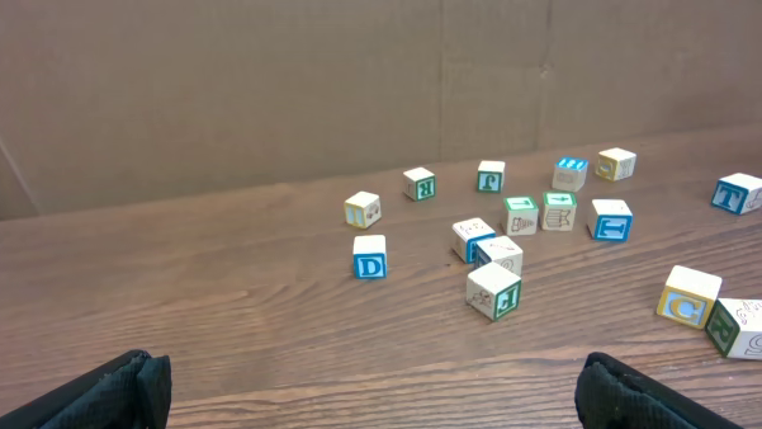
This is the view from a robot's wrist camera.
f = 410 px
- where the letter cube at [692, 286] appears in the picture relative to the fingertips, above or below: above
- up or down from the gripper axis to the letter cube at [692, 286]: down
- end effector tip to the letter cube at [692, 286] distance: 12.4 in
